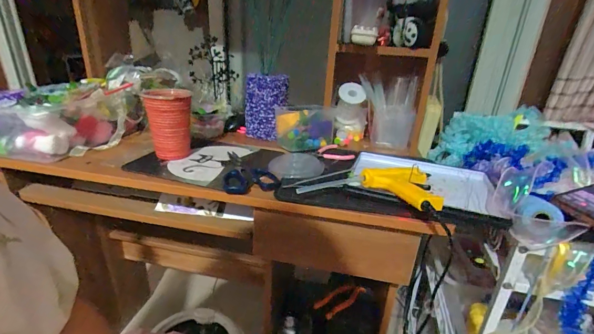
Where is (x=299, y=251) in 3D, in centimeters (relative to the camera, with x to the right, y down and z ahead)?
(0.5, 14.6, 53.1)

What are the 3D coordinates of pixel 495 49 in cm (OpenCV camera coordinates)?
(69.3, -41.1, 106.6)

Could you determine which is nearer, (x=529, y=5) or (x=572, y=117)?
(x=572, y=117)

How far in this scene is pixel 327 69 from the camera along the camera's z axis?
0.76 m

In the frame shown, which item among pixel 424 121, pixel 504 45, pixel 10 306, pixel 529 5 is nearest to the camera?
pixel 10 306

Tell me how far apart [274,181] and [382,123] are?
0.38 meters

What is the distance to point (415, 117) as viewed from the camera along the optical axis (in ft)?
2.40

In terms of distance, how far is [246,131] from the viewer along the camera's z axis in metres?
0.79

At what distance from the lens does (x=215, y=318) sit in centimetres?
75.1

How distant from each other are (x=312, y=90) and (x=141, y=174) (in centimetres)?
50.3

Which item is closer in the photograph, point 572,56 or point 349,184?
point 349,184

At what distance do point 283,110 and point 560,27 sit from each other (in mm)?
954

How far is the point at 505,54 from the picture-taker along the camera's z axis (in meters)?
1.05

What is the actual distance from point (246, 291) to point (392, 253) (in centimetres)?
55.9

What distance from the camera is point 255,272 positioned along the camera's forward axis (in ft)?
2.92

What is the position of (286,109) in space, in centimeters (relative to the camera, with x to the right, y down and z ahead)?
(-2.4, -13.4, 71.1)

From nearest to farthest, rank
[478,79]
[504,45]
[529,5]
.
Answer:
[529,5]
[504,45]
[478,79]

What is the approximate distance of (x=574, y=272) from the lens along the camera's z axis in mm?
408

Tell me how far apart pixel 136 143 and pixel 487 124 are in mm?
753

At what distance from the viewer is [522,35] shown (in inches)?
39.81

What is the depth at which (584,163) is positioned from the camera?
0.46m

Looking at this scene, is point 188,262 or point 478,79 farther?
point 478,79

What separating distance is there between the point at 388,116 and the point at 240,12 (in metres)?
0.47
